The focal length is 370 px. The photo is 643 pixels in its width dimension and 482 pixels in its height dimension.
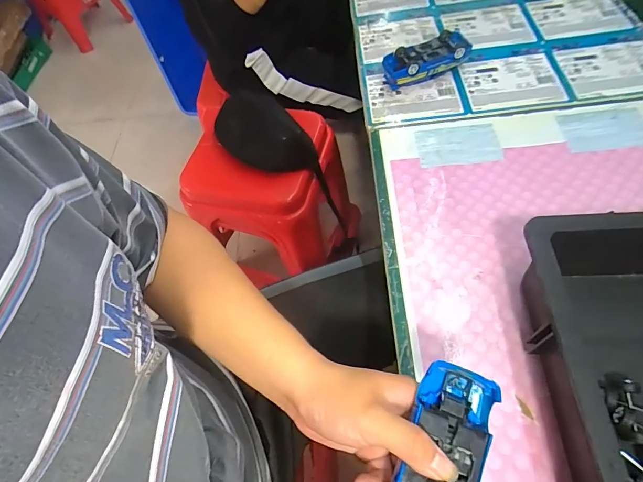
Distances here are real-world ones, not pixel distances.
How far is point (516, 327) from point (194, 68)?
1384 millimetres

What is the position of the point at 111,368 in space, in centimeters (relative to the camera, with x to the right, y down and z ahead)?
(-12.3, 7.5, 21.8)

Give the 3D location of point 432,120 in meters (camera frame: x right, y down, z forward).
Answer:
(0.167, -0.182, 0.561)

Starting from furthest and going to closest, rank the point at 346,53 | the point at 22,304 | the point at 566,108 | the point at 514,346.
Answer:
the point at 346,53 > the point at 566,108 > the point at 514,346 > the point at 22,304

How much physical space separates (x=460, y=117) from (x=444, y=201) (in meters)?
0.16

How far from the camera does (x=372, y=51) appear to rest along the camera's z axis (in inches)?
25.88

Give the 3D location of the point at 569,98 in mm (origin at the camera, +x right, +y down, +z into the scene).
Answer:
(381, -220, 575)

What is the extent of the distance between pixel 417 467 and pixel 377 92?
1.712 feet

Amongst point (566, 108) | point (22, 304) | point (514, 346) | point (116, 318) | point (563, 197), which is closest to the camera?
point (22, 304)

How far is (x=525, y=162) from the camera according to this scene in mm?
506

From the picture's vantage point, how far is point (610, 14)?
709 mm

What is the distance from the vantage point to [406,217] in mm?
473

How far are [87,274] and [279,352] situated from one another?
148 millimetres

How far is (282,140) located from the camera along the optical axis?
76.2 centimetres

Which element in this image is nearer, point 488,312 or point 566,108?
point 488,312

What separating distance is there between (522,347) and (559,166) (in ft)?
0.87

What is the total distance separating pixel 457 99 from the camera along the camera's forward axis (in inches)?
22.70

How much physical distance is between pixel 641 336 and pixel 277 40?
1250 millimetres

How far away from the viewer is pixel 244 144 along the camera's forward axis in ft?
2.62

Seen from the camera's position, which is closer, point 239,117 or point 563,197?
point 563,197

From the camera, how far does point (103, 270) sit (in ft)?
0.78

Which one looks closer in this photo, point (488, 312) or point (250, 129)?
point (488, 312)

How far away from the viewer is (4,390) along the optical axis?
16.5 cm
